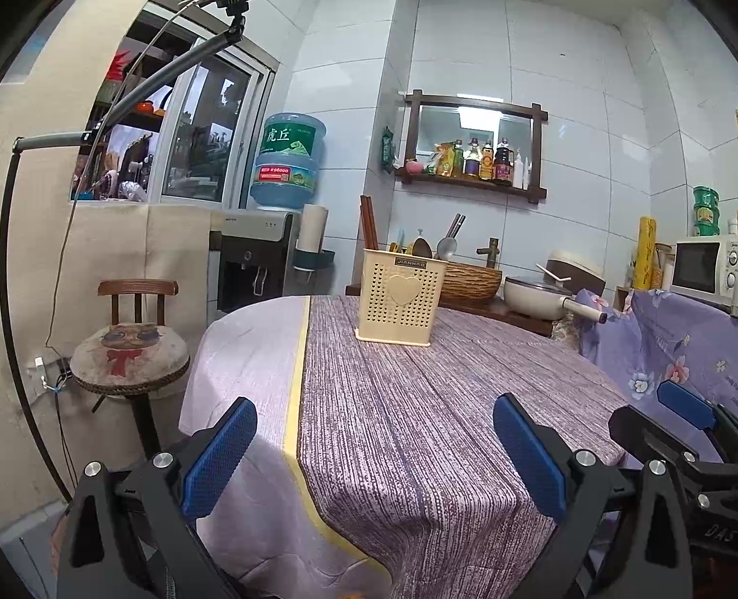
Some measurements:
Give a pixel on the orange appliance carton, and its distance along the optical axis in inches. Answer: I'd need a view that shows the orange appliance carton, and this one doesn't.
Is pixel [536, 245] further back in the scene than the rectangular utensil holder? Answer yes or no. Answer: yes
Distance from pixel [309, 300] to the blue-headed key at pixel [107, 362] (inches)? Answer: No blue-headed key in view, so I can't say.
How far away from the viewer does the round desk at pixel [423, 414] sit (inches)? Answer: About 11.2 in.
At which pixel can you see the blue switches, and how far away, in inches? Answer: The camera can't see the blue switches from here.
